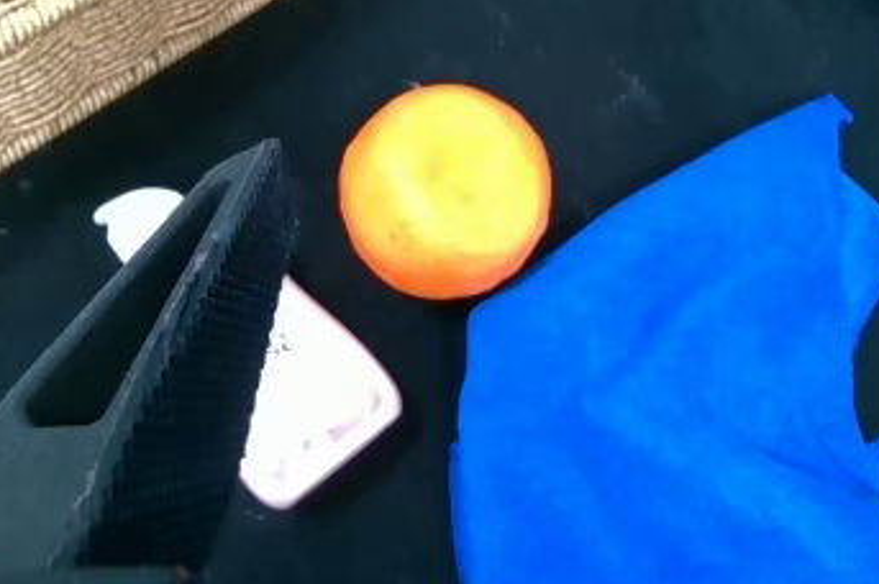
The blue towel at pixel column 675, row 508 stays where it is. Does the orange fruit at pixel column 447, row 170 need to move up or down in the image to get there?
(1) down (2) up
1
Is the orange fruit at pixel column 447, row 170 less than 140 millimeters wide from edge to edge?
(1) No (2) Yes
2
Given that the orange fruit at pixel column 447, row 170 won't move, must the blue towel at pixel column 675, row 508 go left or right to reach it?
(1) left (2) right
1
